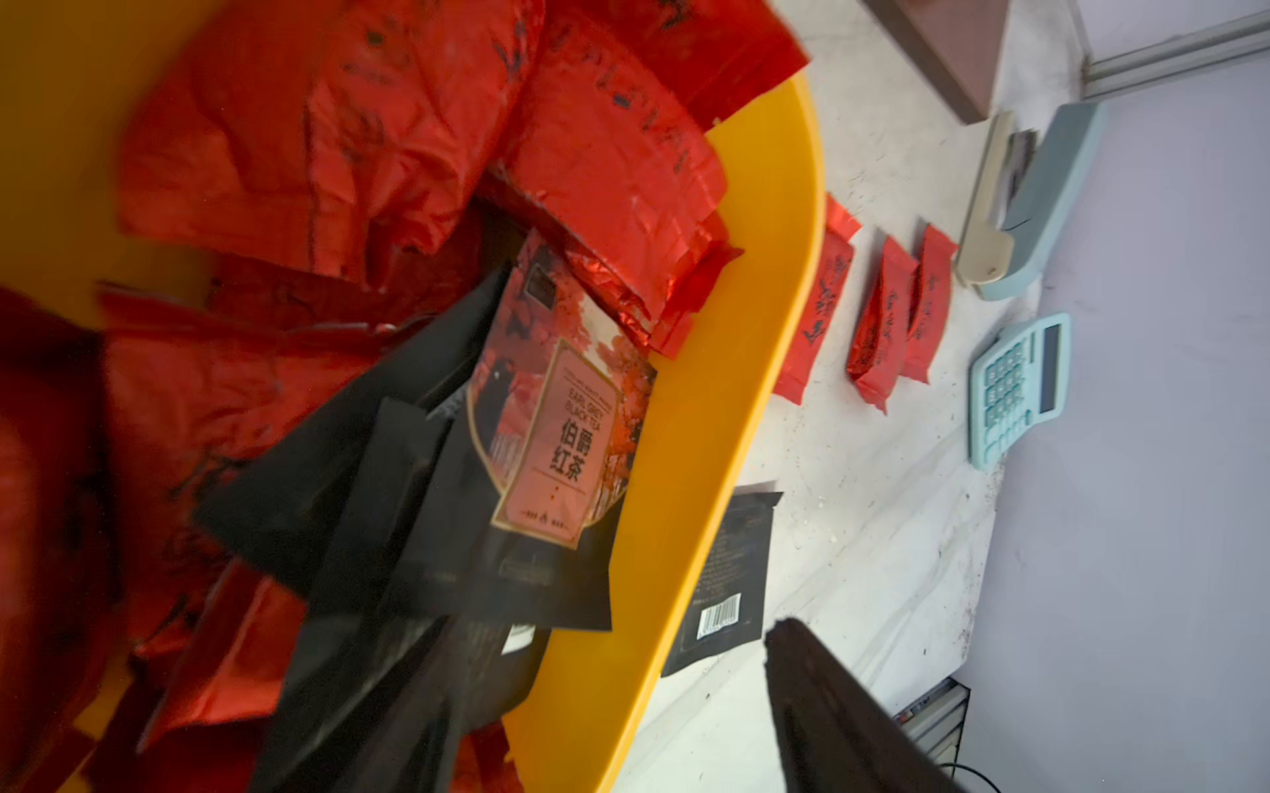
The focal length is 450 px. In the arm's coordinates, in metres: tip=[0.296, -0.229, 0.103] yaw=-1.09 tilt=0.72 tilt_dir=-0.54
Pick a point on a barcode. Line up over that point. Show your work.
Barcode: pixel (721, 615)
Where the gripper would land: (544, 569)
Offset right in the image ≈ 0.130 m
Offset up in the image ≈ -0.084 m
Image right, in the arm's axes = (cos(yaw), sin(yaw)) = (cos(-1.09), sin(-1.09)) = (0.462, -0.887)
Image up, in the arm's axes = (-sin(yaw), cos(yaw)) = (0.887, 0.462)
Move = offset right × image right + offset up × image up = 0.130 × (0.462, -0.887) + (-0.084) × (0.887, 0.462) = (-0.014, -0.154) m
Target = tip + move = (0.296, -0.229) + (-0.014, -0.154) = (0.282, -0.383) m
Length of the move = √((-0.014)² + (-0.154)²) = 0.155 m
Already lined up (within 0.02 m)? 0.155 ≥ 0.02, so no
